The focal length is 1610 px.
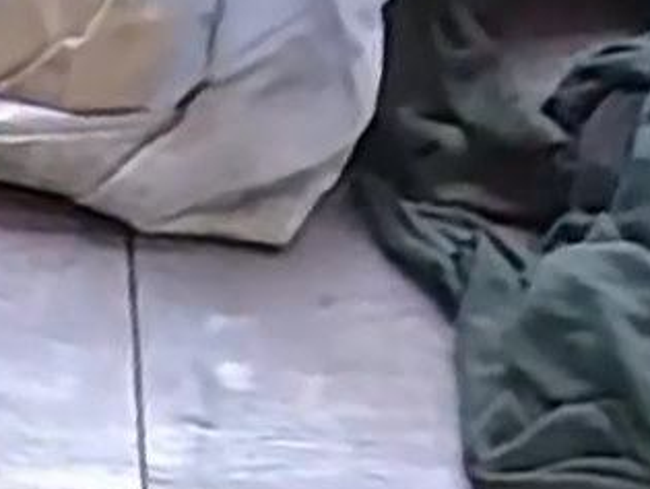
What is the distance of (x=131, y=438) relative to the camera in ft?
1.464

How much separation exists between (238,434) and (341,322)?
2.26 inches

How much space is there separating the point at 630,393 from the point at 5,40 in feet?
0.730

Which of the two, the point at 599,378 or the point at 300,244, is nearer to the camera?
the point at 599,378

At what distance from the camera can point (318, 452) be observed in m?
0.453

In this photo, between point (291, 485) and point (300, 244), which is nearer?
point (291, 485)

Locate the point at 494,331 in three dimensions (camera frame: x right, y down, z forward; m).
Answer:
(0.049, 0.025, 0.479)

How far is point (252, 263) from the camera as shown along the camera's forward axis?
50.8 centimetres

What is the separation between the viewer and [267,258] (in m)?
0.510

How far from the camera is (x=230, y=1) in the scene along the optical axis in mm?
525

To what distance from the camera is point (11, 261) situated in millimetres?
489

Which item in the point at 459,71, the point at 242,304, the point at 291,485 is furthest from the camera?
the point at 459,71

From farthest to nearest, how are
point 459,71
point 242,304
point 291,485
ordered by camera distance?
point 459,71 > point 242,304 > point 291,485

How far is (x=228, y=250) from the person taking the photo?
51.0cm

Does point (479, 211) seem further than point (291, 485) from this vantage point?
Yes

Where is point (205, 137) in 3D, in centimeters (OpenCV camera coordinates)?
(-3.8, -3.5, 51.8)

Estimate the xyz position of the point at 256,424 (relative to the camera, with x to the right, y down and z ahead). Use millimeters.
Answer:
(-19, 51, 459)

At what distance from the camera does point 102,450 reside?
1.455 feet

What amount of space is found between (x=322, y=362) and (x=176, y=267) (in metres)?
0.058

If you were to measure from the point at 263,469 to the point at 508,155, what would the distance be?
151mm

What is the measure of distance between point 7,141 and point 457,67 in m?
0.161

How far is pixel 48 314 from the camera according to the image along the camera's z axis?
1.567 ft

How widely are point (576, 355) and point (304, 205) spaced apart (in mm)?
106
